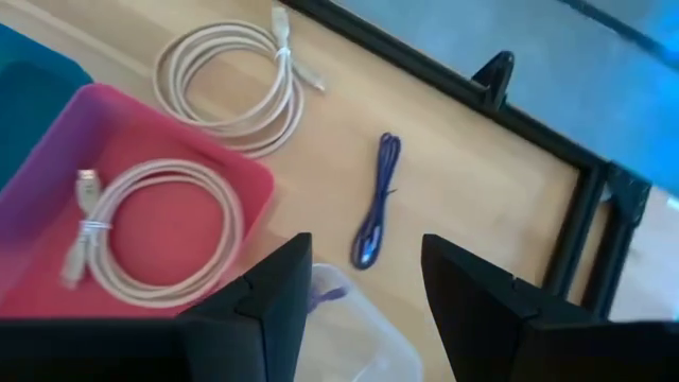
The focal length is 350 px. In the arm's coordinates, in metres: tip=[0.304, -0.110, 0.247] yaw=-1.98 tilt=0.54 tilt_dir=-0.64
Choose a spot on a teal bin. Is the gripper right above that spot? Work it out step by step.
Teal bin: pixel (44, 75)
Spot straight below the gripper: (313, 247)
Gap right in the picture ~ -0.279 m
Gap up in the picture ~ 0.171 m
Picture right, in the arm's axes = (cos(yaw), sin(yaw)) = (cos(-1.98), sin(-1.98)) = (-0.398, -0.917)
Picture up, in the arm's axes = (-sin(yaw), cos(yaw)) = (0.917, -0.398)
Move = gap right * picture right + gap up * picture up = -0.279 * (-0.398, -0.917) + 0.171 * (0.917, -0.398) = (0.268, 0.188) m
New position = tip + move = (0.304, -0.110) + (0.268, 0.188) = (0.572, 0.078) m
Length of the move = sqrt(0.268**2 + 0.188**2) = 0.327 m
Lined up (within 0.02 m)? 0.327 >= 0.02, so no
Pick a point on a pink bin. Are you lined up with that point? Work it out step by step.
Pink bin: pixel (109, 133)
Spot straight below the gripper: (313, 247)
Gap right in the picture ~ -0.208 m
Gap up in the picture ~ 0.112 m
Picture right, in the arm's axes = (cos(yaw), sin(yaw)) = (cos(-1.98), sin(-1.98)) = (-0.398, -0.917)
Picture up, in the arm's axes = (-sin(yaw), cos(yaw)) = (0.917, -0.398)
Move = gap right * picture right + gap up * picture up = -0.208 * (-0.398, -0.917) + 0.112 * (0.917, -0.398) = (0.185, 0.146) m
New position = tip + move = (0.304, -0.110) + (0.185, 0.146) = (0.489, 0.036) m
Length of the move = sqrt(0.185**2 + 0.146**2) = 0.236 m
Lined up (within 0.02 m)? 0.236 >= 0.02, so no
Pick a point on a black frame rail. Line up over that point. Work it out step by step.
Black frame rail: pixel (480, 91)
Spot straight below the gripper: (313, 247)
Gap right in the picture ~ 0.196 m
Gap up in the picture ~ 0.184 m
Picture right, in the arm's axes = (cos(yaw), sin(yaw)) = (cos(-1.98), sin(-1.98)) = (-0.398, -0.917)
Picture up, in the arm's axes = (-sin(yaw), cos(yaw)) = (0.917, -0.398)
Move = gap right * picture right + gap up * picture up = 0.196 * (-0.398, -0.917) + 0.184 * (0.917, -0.398) = (0.091, -0.253) m
New position = tip + move = (0.304, -0.110) + (0.091, -0.253) = (0.395, -0.363) m
Length of the move = sqrt(0.091**2 + (-0.253)**2) = 0.269 m
Already lined up (within 0.02 m)? 0.269 >= 0.02, so no
